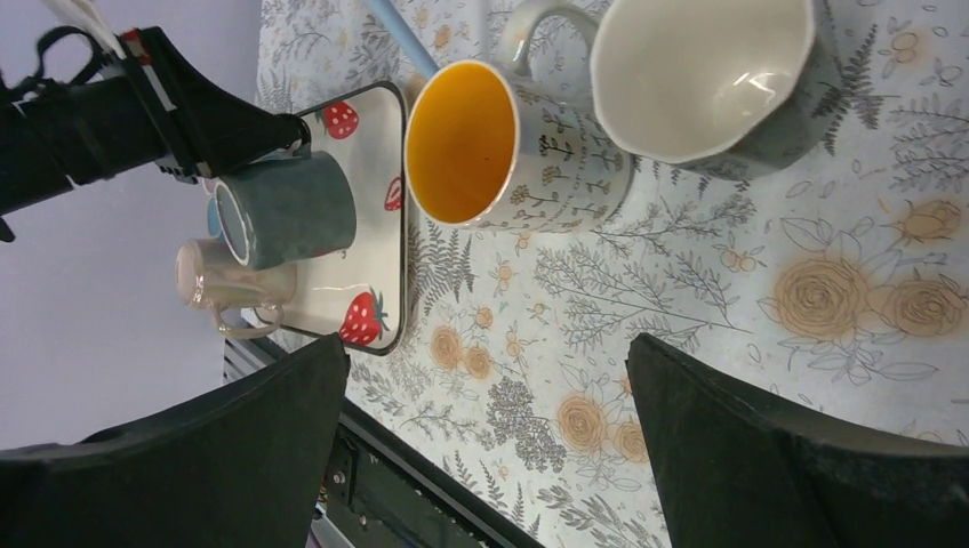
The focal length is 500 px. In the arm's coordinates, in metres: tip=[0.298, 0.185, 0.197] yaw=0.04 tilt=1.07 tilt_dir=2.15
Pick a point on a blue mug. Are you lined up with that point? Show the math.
Blue mug: at (283, 199)
Spot straight below the gripper: (714, 305)
Error right in the image ≈ -0.278 m
Error up in the image ≈ 0.078 m
Image right, in the arm's axes = (cos(yaw), sin(yaw)) = (cos(0.04), sin(0.04)) = (0.999, 0.040)
Image up, in the arm's axes = (-sin(yaw), cos(yaw)) = (-0.040, 0.999)
Move = error right × image right + error up × image up = -0.278 × (0.999, 0.040) + 0.078 × (-0.040, 0.999) = (-0.281, 0.067) m
Goal = tip + move = (0.298, 0.185) + (-0.281, 0.067) = (0.017, 0.252) m
Length of the move = √((-0.281)² + 0.067²) = 0.289 m
Lined up (within 0.02 m)? 0.289 ≥ 0.02, so no
